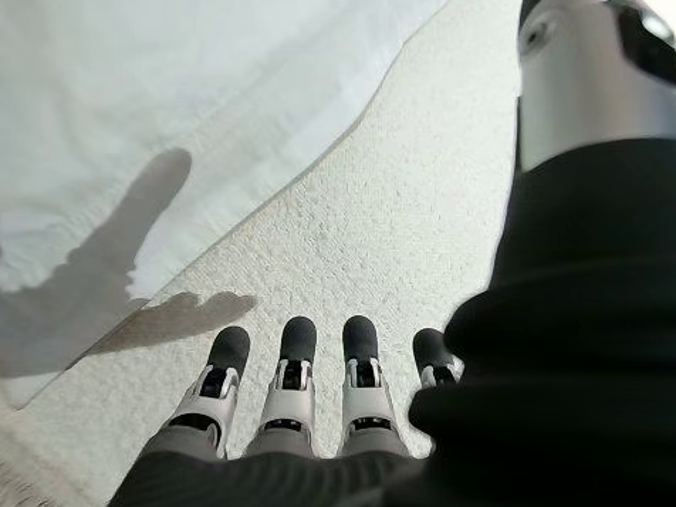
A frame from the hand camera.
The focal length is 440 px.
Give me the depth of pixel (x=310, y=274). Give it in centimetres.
25.2 centimetres
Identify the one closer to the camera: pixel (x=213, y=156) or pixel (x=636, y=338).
Pixel (x=636, y=338)
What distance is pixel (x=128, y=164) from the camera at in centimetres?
23.7 centimetres
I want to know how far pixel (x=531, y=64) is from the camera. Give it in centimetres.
7.0 centimetres
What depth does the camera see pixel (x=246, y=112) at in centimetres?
24.9 centimetres
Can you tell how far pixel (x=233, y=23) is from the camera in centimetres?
23.1 centimetres
